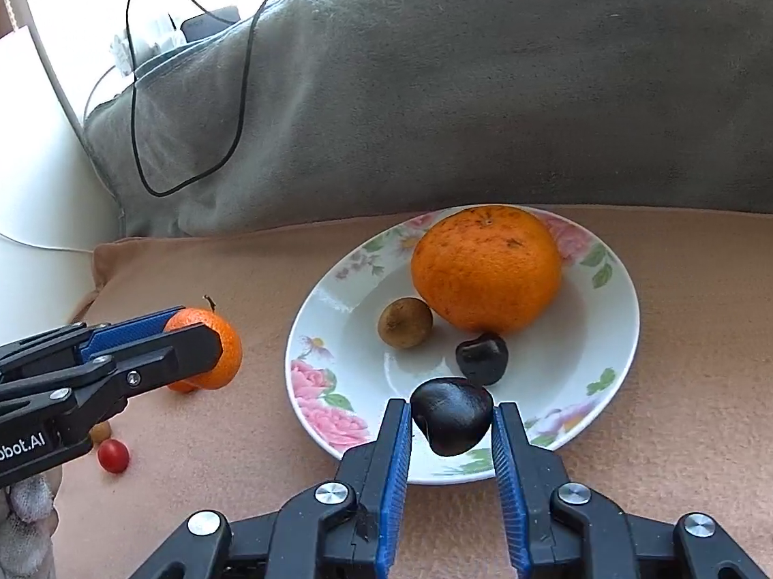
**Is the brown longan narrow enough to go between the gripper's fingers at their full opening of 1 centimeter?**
No.

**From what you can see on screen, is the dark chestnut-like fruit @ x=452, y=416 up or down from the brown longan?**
down

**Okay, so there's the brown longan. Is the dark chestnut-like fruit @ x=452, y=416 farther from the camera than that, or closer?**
closer

